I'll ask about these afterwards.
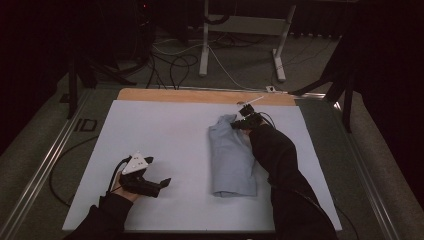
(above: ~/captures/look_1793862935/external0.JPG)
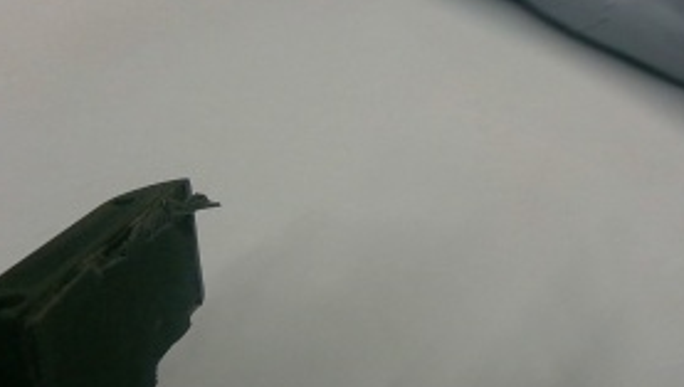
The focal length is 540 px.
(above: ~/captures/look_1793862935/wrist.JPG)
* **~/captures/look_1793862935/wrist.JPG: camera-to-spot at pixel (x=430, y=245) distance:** 167 millimeters
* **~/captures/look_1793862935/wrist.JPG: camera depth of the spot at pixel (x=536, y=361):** 141 millimeters
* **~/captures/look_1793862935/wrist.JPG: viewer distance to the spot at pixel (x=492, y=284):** 157 millimeters
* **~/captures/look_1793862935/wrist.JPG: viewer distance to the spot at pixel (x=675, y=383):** 134 millimeters
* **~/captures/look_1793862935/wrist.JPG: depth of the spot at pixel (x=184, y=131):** 204 millimeters
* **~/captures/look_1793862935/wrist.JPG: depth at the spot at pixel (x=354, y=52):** 230 millimeters
